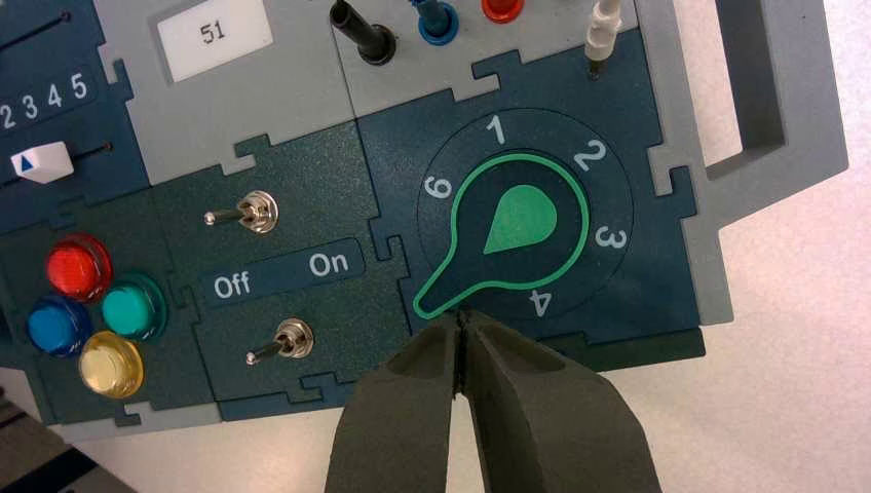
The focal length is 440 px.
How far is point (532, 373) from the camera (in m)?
0.09
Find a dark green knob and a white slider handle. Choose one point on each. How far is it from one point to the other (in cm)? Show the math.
Dark green knob: pixel (522, 222), depth ≈ 13.3 cm
White slider handle: pixel (42, 162), depth ≈ 18.2 cm
Offset across the image ≈ 19.4 cm
Depth offset = 18.2 - 13.3 = 4.9 cm
Straight-line distance = sqrt(offset across the image^2 + depth offset^2) = sqrt(19.4^2 + 4.9^2) = 20.0 cm
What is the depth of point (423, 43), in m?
0.15
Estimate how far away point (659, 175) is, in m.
0.14
